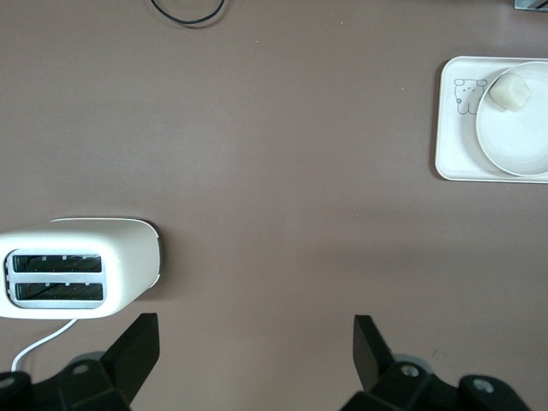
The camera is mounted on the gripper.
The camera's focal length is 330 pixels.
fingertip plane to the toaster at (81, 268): 334 mm
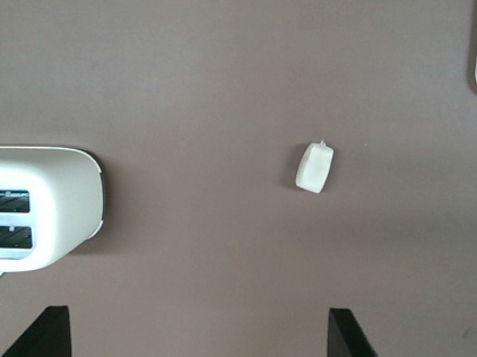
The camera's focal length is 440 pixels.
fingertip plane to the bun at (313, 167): 426 mm
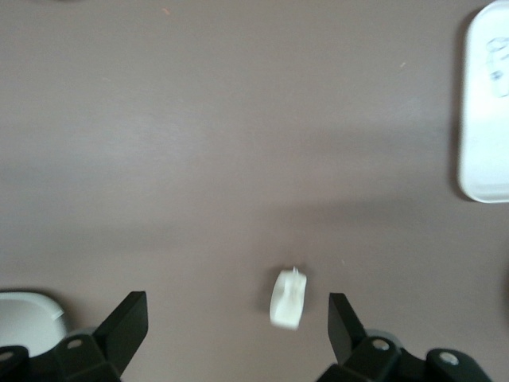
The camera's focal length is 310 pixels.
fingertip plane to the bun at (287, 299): 199 mm
